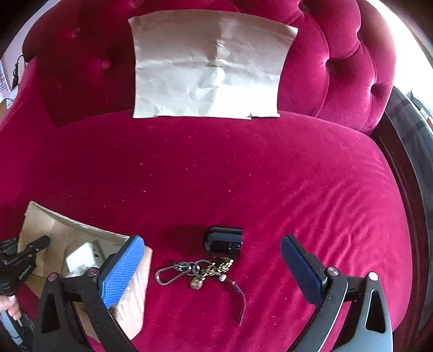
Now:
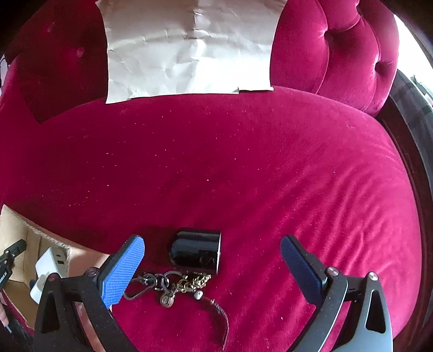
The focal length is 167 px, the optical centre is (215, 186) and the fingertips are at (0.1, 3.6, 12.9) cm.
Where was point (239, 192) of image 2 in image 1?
[253, 200]
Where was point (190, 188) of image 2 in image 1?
[215, 196]
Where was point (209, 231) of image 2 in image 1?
[234, 227]
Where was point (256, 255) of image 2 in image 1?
[266, 247]
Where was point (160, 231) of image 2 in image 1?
[191, 228]
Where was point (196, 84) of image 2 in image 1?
[215, 109]
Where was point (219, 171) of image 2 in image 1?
[237, 184]
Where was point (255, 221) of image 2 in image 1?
[264, 222]
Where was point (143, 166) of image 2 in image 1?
[174, 176]
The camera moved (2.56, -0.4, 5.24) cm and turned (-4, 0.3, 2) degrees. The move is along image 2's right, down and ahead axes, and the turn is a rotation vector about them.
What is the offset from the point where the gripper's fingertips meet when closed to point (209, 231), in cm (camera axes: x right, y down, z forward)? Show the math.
Same point in image 1: (234, 227)
Lens distortion: small
With the camera's turn undone = (234, 227) rotated by (4, -0.3, -2) degrees = (234, 214)
Disparity in x = 234 - 209 = 25 px
Pixels from centre = 234 - 215 = 19 px
Depth = (focal length · move right - pixels from centre · move ahead) / disparity = (167 · 2.56 - 19 · 5.24) / 25 = (427.52 - 99.56) / 25 = 327.96 / 25 = 13.1 cm
Right of the camera ≈ -0.5 cm
Down from the camera ≈ 3.7 cm
From the fingertips = (right, down, depth) - fingertips = (-0.5, 3.7, 13.1) - (0.1, 3.6, 12.9) = (-0.6, 0.1, 0.2) cm
Between the fingers? yes
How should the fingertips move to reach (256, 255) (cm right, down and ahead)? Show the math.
Same point in image 1: (266, 247)
Lens distortion: small
With the camera's turn undone = (266, 247) rotated by (4, -0.3, -2) degrees = (266, 232)
Disparity in y = 232 - 255 = -23 px
Pixels from centre = 232 - 186 = 46 px
Depth = (focal length · move down - pixels from centre · move ahead) / disparity = (167 · (-0.4) - 46 · 5.24) / (-23) = (-66.8 - 241.04) / (-23) = -307.84 / (-23) = 13.4 cm
Right of the camera ≈ 3.6 cm
Down from the camera ≈ 6.1 cm
From the fingertips = (right, down, depth) - fingertips = (3.6, 6.1, 13.4) - (0.1, 3.6, 12.9) = (3.5, 2.5, 0.5) cm
Between the fingers? no
